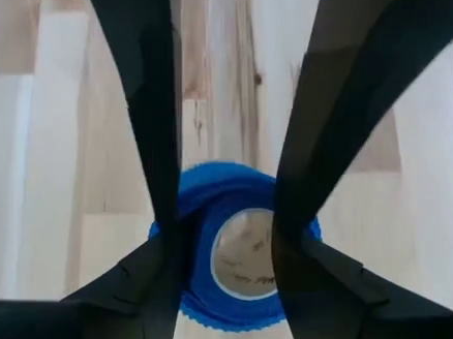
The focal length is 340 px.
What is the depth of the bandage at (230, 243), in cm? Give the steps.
True size ≈ 5.5 cm
Endpoints: (229, 162), (233, 330)
Size in pixels = √((233 - 229)² + (330 - 162)²) = 168 px
Depth = focal length · true size / size in pixels = 340 · 5.5 / 168 = 11.1 cm
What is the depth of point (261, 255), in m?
0.108
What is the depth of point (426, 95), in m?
0.236
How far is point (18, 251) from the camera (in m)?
0.229
